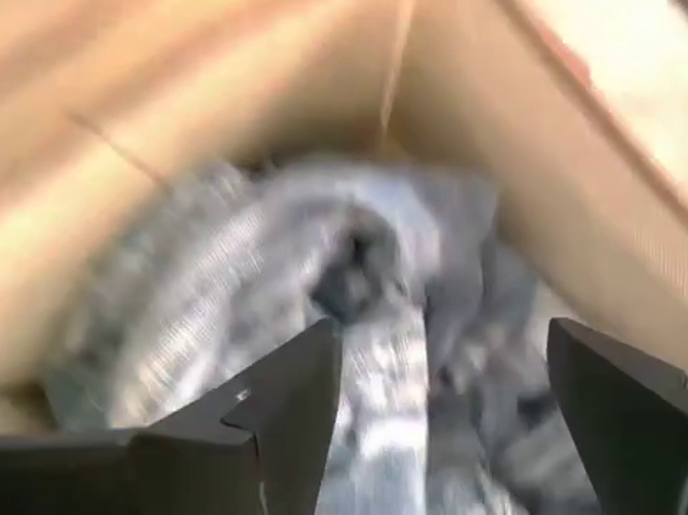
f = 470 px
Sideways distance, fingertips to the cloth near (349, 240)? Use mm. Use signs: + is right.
-33
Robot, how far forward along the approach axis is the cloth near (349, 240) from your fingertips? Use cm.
7.7
